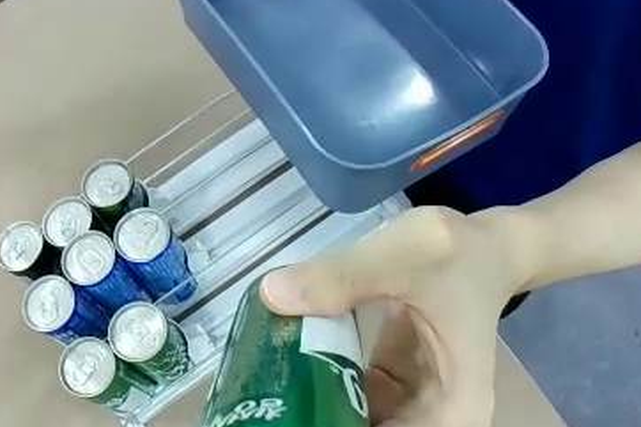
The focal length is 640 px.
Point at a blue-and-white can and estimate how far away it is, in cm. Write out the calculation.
Location: (149, 245)
Edge pixels: (134, 272), (180, 242)
Size in pixels = sqrt((180 - 134)^2 + (272 - 242)^2) = 55 px
Real size ≈ 4.9 cm
Distance from the camera = focal length * real size / size in pixels = 640 * 4.9 / 55 = 57.0 cm
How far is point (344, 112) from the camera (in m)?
0.497
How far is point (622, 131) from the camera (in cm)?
50.7
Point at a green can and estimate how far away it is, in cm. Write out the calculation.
Location: (89, 371)
Edge pixels: (87, 398), (119, 360)
Size in pixels = sqrt((119 - 87)^2 + (398 - 360)^2) = 50 px
Real size ≈ 4.2 cm
Distance from the camera = focal length * real size / size in pixels = 640 * 4.2 / 50 = 53.8 cm
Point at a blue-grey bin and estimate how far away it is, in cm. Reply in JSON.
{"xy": [378, 55], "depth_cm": 51.0}
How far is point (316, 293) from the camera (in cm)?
23.1
